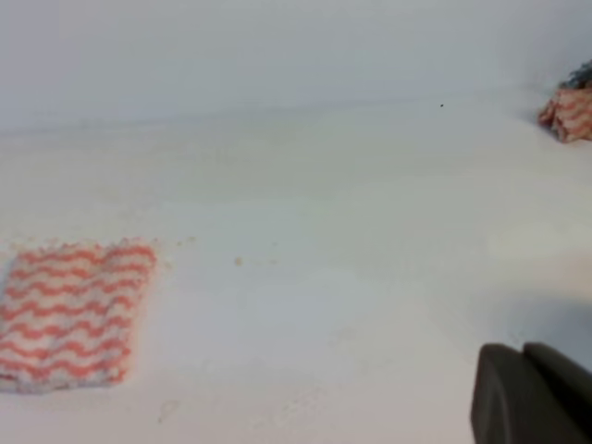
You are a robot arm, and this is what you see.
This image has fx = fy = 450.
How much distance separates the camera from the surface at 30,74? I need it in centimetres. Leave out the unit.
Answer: 50.6
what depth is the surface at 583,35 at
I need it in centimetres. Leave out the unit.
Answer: 55.2
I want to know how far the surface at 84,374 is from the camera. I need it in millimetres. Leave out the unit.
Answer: 287
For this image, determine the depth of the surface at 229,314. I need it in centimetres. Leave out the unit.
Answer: 32.4
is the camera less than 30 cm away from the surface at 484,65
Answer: No.
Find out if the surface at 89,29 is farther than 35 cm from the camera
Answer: Yes.
